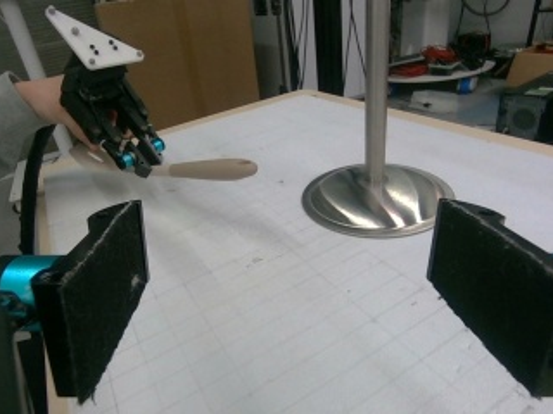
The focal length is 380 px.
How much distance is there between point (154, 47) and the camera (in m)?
1.652

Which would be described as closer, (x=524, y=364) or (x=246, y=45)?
(x=524, y=364)

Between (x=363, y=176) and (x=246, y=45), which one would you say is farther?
(x=246, y=45)

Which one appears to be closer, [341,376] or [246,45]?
[341,376]

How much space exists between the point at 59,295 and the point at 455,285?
8.7 centimetres

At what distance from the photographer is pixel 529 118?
56.90 inches

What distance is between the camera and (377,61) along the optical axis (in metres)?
0.323

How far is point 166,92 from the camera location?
5.733ft

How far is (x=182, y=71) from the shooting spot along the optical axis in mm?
1745

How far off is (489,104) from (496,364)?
101.04 inches

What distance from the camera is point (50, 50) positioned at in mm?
2066

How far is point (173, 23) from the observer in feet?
5.399

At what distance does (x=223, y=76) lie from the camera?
1.845m

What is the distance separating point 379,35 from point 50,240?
0.381 m

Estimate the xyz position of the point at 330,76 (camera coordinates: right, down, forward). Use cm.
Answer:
(20.3, -49.4, 143.9)

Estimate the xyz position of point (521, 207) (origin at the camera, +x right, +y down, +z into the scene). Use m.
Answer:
(0.217, 0.001, 0.350)

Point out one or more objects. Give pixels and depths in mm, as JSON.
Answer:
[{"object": "wooden handle", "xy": [216, 168], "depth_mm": 342}]

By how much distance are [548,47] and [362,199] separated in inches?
105.92
